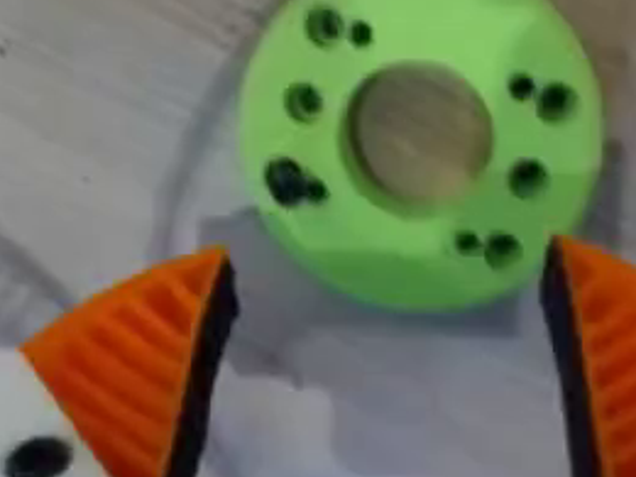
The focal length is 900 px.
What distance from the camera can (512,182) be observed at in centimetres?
21.8

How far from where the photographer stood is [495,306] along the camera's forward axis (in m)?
0.244

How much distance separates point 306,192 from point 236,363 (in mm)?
64

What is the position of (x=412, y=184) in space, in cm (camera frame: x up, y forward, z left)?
(1.4, 23.8, -2.5)

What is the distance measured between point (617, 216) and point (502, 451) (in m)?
0.075

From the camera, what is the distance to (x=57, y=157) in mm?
257

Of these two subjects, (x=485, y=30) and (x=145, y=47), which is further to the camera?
(x=145, y=47)

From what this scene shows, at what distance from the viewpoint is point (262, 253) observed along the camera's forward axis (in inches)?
9.95

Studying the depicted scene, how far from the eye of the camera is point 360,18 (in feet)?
0.697

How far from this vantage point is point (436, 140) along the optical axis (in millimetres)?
234

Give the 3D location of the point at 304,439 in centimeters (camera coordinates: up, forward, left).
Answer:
(-5.9, 26.5, 0.4)

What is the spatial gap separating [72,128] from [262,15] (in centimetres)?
6.4

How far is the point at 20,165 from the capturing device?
260 millimetres

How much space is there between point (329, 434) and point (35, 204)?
108 millimetres

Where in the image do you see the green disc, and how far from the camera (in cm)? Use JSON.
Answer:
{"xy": [419, 128], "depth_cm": 23.4}

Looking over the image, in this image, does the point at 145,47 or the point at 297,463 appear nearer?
the point at 145,47

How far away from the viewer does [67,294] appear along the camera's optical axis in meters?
0.268
